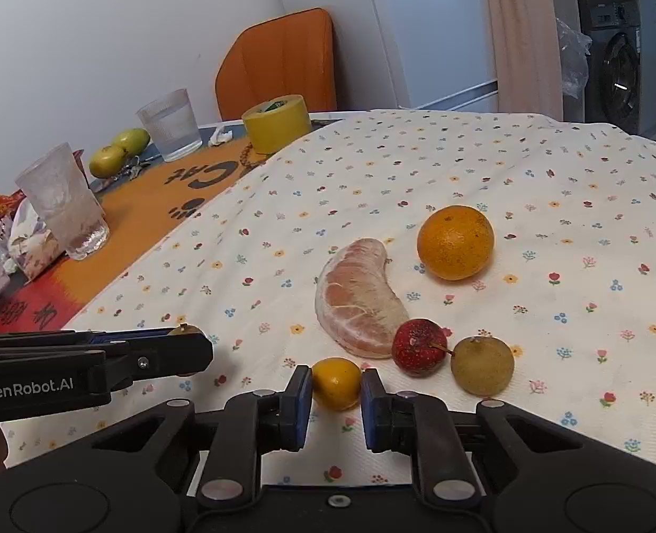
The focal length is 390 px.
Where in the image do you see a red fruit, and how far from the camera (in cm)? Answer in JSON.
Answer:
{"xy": [418, 348], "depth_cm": 16.8}

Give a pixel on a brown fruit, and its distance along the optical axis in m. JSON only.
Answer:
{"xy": [482, 365], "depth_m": 0.151}

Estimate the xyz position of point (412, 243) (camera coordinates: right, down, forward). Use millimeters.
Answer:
(55, -15, 252)

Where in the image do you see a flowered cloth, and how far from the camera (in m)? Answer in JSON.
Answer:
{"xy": [566, 228], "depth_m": 0.224}

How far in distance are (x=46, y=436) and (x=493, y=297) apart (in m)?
0.302

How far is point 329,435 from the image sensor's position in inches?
6.53

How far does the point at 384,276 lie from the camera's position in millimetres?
227

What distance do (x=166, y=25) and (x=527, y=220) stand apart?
120.9cm

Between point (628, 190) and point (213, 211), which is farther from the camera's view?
point (213, 211)

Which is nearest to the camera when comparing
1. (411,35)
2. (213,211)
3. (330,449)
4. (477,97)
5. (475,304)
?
(330,449)

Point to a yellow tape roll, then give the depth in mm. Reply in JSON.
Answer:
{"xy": [275, 122], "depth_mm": 442}

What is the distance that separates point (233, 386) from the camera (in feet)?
0.658

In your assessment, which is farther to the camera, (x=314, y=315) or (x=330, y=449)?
(x=314, y=315)

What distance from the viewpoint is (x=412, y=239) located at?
10.03 inches

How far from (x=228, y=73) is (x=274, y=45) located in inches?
7.54

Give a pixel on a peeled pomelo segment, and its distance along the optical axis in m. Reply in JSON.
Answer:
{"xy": [359, 303], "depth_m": 0.201}

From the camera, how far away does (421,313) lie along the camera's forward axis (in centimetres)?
20.8

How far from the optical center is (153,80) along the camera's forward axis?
1.042m

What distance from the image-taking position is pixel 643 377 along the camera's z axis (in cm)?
13.3

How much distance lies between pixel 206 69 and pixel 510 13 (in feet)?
3.039

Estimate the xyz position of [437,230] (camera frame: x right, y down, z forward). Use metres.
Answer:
(0.059, -0.020, 0.207)

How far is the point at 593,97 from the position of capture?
46.14 inches
